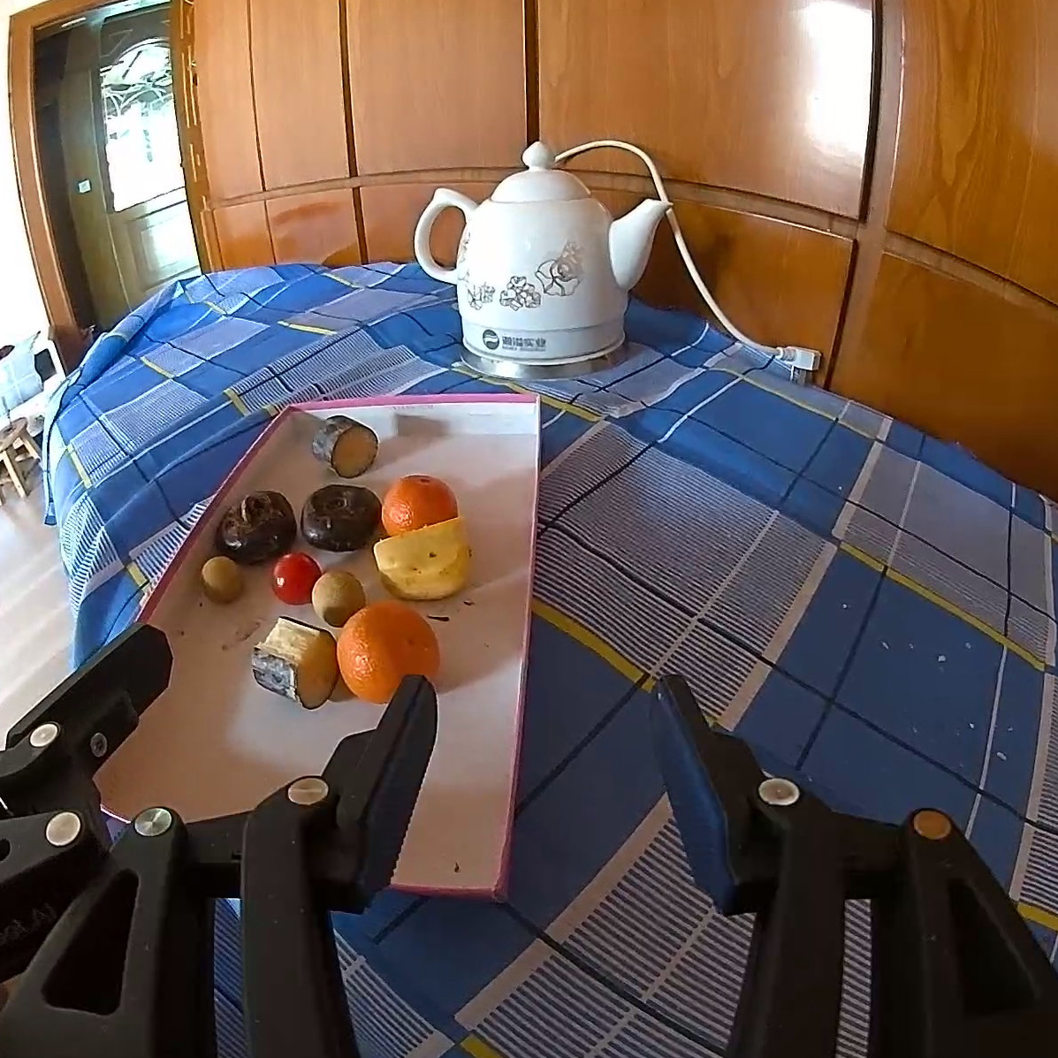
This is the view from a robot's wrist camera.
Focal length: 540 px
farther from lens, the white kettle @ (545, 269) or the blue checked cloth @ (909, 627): white kettle
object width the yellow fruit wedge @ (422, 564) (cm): 4.3
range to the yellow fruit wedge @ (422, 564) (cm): 24.0
